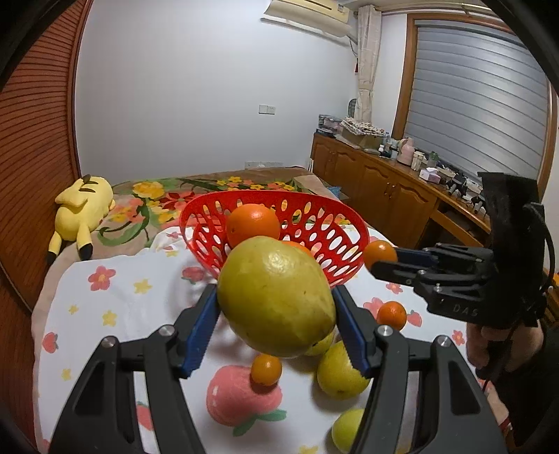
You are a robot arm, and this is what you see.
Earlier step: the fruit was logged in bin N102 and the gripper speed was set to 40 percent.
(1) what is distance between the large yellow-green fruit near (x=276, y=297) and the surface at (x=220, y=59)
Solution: About 212.2 centimetres.
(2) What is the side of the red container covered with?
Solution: Round holes
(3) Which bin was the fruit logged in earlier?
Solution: Bin N102
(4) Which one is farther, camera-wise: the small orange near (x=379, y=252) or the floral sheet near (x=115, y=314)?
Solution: The floral sheet.
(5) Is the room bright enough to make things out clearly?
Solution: Yes, the room is brightly lit and most things are easy to see.
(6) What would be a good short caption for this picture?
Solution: Robot gripper holding a big round fruit
